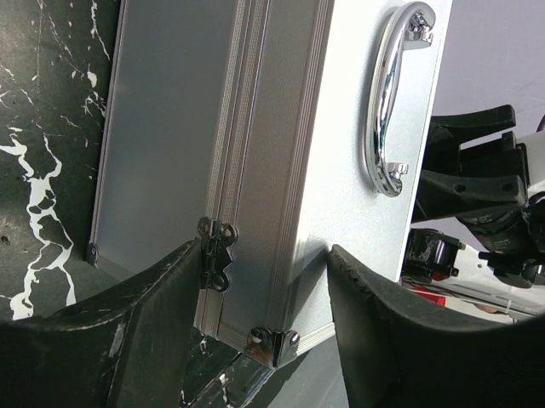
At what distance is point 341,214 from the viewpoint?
146 mm

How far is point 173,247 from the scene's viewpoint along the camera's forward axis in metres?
0.16

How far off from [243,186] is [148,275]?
2.01 inches

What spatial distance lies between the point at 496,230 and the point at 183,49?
33.7 cm

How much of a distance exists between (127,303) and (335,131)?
9.4cm

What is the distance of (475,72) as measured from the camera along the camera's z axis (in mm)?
658

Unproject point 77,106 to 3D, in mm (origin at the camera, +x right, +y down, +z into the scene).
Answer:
(-115, -61, 202)

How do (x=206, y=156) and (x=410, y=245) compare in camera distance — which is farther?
(x=410, y=245)

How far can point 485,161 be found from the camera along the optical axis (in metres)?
0.30

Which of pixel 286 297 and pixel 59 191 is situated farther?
pixel 59 191

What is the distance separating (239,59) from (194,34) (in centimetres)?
3.4

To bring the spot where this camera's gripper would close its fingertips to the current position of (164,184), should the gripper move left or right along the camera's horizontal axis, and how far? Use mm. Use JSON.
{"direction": "left", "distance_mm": 48}

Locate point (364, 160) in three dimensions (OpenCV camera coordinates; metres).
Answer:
(0.045, -0.021, 0.154)

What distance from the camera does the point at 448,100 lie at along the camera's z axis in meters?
0.71

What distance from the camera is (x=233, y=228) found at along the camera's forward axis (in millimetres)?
135

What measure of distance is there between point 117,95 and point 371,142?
148mm

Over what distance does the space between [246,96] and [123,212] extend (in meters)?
0.10

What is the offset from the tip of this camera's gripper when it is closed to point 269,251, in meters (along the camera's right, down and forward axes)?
(0.003, -0.002, -0.023)

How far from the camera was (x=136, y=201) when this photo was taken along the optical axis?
0.18 m

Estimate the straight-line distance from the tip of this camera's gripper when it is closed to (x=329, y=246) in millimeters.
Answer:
30

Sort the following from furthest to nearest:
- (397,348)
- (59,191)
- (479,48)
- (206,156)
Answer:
(479,48)
(59,191)
(206,156)
(397,348)

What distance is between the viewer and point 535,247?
345mm

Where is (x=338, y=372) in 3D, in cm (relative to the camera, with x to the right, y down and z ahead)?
(14.0, 32.3, 64.2)

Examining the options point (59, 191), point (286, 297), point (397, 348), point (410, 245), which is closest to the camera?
point (397, 348)

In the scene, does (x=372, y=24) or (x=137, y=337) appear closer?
(x=137, y=337)

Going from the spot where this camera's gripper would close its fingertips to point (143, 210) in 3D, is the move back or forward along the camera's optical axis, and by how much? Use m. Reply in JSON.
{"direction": "forward", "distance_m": 0.027}

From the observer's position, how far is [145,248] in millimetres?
176
